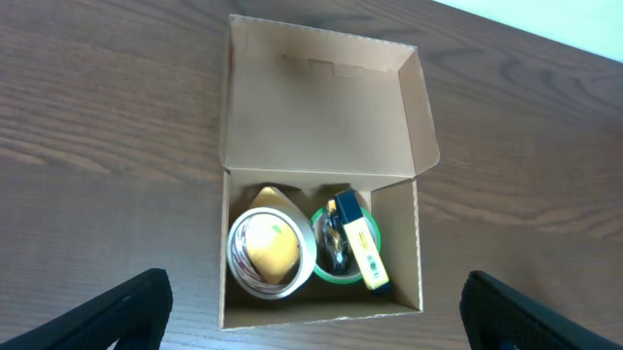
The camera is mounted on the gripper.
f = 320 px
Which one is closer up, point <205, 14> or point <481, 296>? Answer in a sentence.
Point <481, 296> is closest.
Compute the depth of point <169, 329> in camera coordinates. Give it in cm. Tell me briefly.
Roughly 33.1 centimeters.
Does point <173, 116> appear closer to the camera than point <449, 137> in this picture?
Yes
